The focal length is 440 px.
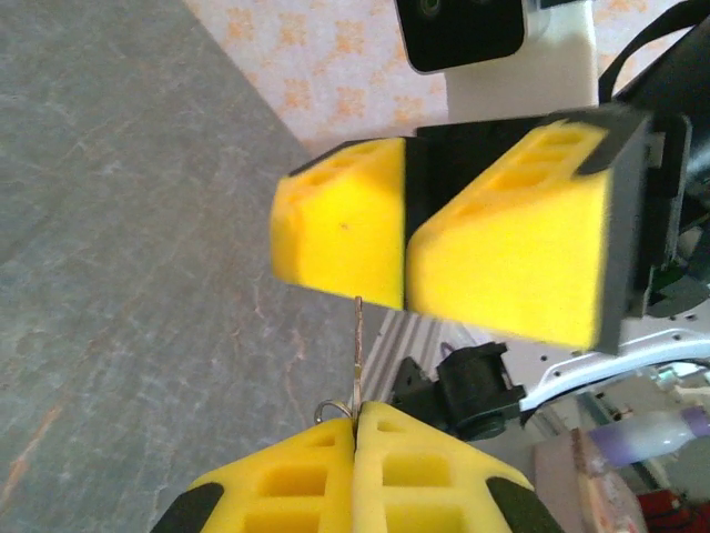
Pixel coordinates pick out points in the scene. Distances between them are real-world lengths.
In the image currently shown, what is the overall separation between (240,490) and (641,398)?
1.418 meters

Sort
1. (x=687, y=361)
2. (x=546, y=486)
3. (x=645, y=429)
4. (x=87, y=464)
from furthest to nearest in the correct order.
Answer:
(x=645, y=429)
(x=546, y=486)
(x=687, y=361)
(x=87, y=464)

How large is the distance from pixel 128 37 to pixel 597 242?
610 millimetres

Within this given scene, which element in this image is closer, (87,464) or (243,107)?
(87,464)

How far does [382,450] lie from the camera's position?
0.069 metres

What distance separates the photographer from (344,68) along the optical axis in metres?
0.683

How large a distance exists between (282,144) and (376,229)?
573mm

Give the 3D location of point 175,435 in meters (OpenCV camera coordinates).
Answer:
(-0.127, 0.123, 0.317)

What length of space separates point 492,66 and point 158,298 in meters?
0.319

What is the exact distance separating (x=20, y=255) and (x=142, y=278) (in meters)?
0.086

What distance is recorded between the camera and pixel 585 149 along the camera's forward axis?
0.296 ft

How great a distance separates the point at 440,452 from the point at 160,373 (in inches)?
12.31

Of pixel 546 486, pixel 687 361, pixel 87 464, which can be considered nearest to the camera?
pixel 87 464

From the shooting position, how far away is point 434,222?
0.078 m

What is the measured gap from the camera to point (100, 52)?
0.473 meters

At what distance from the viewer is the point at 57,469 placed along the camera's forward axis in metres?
0.255

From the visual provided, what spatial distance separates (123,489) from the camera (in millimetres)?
275

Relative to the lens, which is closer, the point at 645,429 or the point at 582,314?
the point at 582,314

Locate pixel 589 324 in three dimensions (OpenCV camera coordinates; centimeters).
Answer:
(4.4, 1.0, 7.9)

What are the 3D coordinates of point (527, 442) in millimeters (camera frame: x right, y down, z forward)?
(306, 300, 745)

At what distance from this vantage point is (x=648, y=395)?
1.170 metres

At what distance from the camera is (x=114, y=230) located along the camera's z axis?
0.368 m

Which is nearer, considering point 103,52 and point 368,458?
point 368,458
